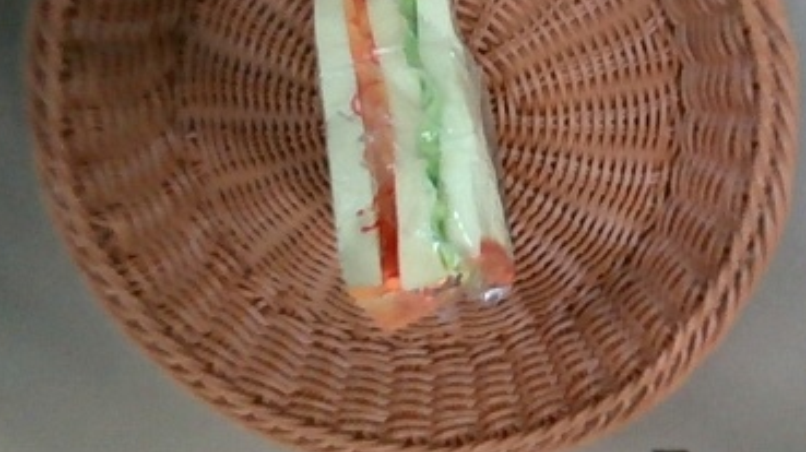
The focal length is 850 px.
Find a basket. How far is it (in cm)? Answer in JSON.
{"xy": [697, 40], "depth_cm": 33.5}
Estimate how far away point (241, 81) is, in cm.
35.9
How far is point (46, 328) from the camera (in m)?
0.409
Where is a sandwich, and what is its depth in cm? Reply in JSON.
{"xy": [403, 125], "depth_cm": 27.5}
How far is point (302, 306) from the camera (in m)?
0.382
